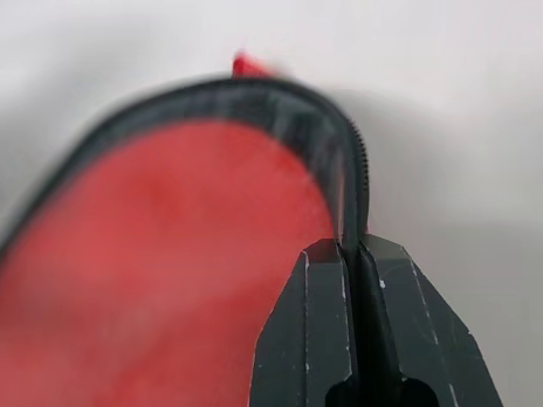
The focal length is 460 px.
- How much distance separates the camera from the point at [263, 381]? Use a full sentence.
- The distance between the lens and the point at [263, 381] is 6.1 cm.
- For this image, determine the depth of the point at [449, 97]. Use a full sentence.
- Measured from the camera, the point at [449, 97] is 14.1 cm away.
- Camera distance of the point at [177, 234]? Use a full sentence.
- The camera sees the point at [177, 234] at a depth of 14.3 cm.
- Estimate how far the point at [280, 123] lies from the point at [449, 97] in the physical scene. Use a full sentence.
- A string stretched from the point at [449, 97] to the point at [280, 123] would measure 5.4 cm.
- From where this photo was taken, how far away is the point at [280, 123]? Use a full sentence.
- In camera coordinates, the point at [280, 123] has a depth of 13.7 cm.
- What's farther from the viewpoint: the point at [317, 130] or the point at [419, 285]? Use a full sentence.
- Comparing the point at [317, 130] with the point at [419, 285], the object at greater depth is the point at [317, 130].
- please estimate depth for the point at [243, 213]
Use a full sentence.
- The point at [243, 213] has a depth from the camera of 13.2 cm.
